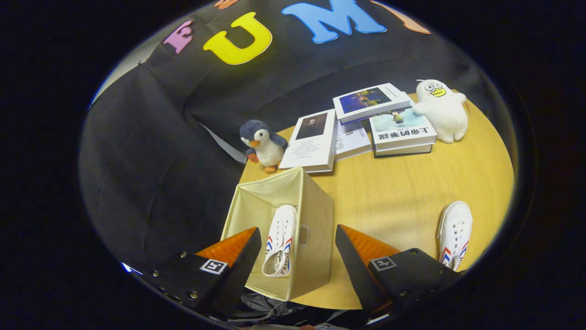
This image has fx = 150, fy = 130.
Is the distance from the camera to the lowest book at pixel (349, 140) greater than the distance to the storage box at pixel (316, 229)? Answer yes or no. yes
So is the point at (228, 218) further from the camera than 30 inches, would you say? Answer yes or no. no
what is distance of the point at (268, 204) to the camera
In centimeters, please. 44 centimeters
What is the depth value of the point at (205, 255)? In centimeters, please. 8 centimeters
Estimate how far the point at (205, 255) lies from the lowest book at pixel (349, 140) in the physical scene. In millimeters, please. 470 millimeters
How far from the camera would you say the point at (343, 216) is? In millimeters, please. 348 millimeters
